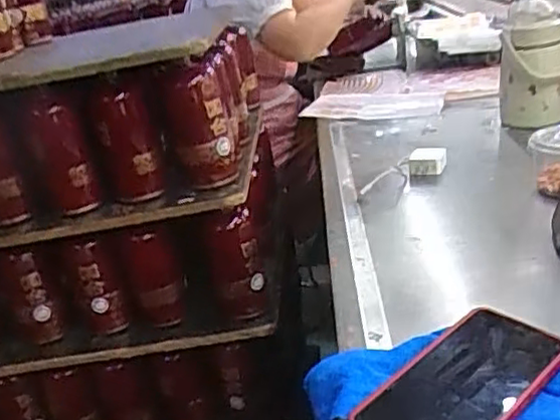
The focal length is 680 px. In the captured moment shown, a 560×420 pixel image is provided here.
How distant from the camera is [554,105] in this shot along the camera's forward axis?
1159mm

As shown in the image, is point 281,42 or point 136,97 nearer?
point 136,97

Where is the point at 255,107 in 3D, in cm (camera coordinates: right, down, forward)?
(-4.8, -20.4, 136.9)

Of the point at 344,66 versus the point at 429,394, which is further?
the point at 344,66

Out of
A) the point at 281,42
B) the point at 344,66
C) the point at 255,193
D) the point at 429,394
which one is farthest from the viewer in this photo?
the point at 344,66

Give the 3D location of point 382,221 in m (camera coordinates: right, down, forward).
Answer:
(0.131, 0.015, 0.864)

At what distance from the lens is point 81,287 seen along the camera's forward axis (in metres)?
1.024

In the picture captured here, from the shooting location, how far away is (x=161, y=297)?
1.025 m

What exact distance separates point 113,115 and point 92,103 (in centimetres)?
2.9

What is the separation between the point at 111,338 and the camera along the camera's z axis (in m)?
1.053

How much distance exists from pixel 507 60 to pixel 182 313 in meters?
0.718

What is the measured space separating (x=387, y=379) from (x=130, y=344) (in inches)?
25.77

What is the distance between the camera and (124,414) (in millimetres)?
1100

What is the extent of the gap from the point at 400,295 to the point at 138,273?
0.400 m

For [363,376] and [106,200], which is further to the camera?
[106,200]

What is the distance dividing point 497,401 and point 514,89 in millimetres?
861

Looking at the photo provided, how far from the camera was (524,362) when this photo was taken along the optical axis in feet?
1.557

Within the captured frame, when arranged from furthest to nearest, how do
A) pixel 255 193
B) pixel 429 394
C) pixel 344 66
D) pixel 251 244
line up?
pixel 344 66 → pixel 255 193 → pixel 251 244 → pixel 429 394

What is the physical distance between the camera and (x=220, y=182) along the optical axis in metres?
0.960

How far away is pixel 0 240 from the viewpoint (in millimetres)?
974

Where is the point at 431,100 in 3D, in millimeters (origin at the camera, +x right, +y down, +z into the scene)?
(311, -223, 1395)

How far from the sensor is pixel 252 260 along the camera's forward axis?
0.983m

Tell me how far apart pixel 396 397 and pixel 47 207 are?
0.664 metres
